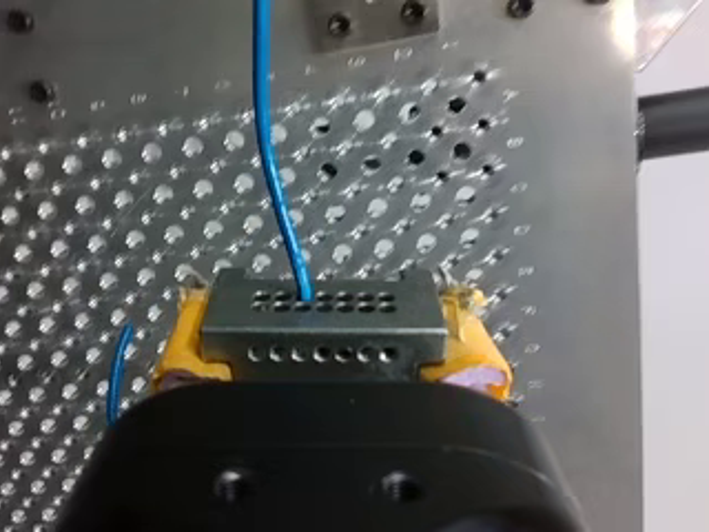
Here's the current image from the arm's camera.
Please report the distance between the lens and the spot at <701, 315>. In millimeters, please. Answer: 372 millimeters
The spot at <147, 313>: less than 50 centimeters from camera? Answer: Yes
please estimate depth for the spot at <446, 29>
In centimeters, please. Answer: 29.3 centimeters
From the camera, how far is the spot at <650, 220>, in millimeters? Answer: 355 millimeters
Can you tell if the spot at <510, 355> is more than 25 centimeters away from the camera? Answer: Yes
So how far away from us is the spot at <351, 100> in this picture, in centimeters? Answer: 29.9 centimeters
